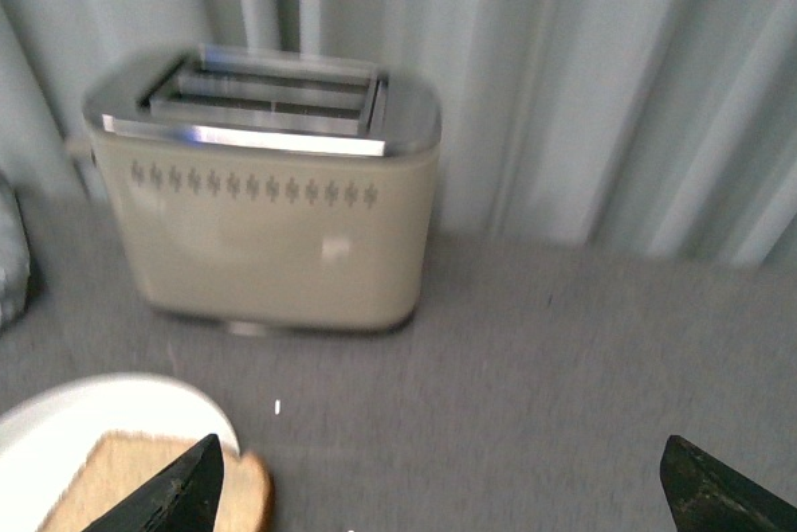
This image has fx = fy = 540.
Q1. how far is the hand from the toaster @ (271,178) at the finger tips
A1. 29.4 cm

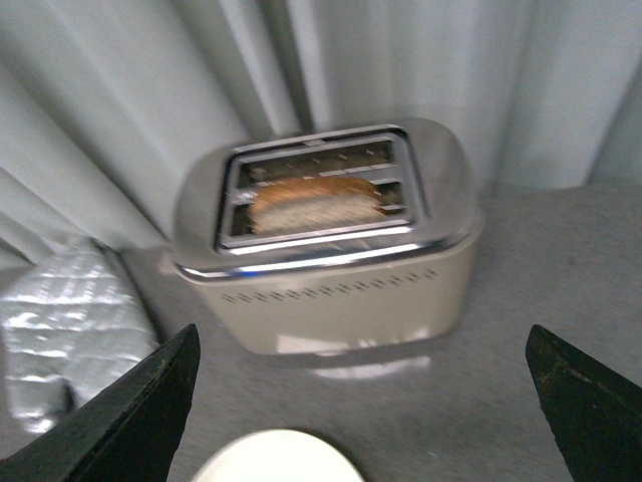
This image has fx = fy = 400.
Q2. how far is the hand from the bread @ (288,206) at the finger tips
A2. 19.1 cm

